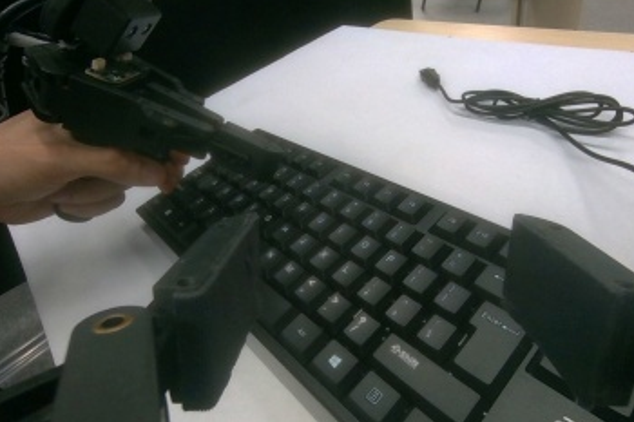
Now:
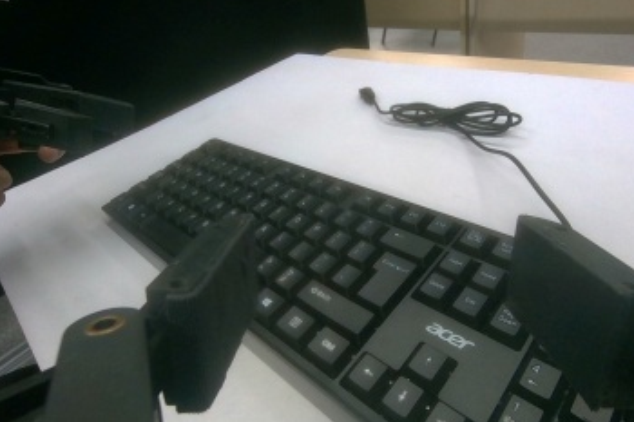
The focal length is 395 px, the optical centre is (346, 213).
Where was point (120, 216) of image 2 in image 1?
[156, 223]
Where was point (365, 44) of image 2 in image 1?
[409, 12]
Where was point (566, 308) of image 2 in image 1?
on the gripper
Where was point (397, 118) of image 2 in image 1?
[470, 108]
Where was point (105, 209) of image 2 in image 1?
[140, 212]
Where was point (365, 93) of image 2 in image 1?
[427, 75]
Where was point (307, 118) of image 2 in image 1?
[360, 105]
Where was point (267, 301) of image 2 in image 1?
[335, 358]
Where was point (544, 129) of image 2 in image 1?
out of view
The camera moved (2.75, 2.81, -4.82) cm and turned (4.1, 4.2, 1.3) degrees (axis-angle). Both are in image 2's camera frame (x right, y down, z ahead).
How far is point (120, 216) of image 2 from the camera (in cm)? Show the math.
In image 1: (156, 223)
Lens distortion: small
Without the rotation = (156, 223) rotated by (-4.1, -4.2, -1.3) degrees = (119, 257)
Parallax in y = 257 − 216 = 41 px
Pixels from centre = 257 − 213 = 44 px
Depth = (focal length × move down − pixels from centre × move ahead) / parallax = (395 × 2.81 − 44 × (-4.82)) / 41 = (1109.95 − (-212.08)) / 41 = 1322.03 / 41 = 32.2 cm
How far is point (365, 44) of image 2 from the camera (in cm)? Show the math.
In image 1: (409, 12)
Lens distortion: small
Without the rotation = (409, 12) rotated by (-4.1, -4.2, -1.3) degrees = (374, 47)
Parallax in x = 374 − 365 = 9 px, too small to triangulate
Depth ≈ 135.6 cm
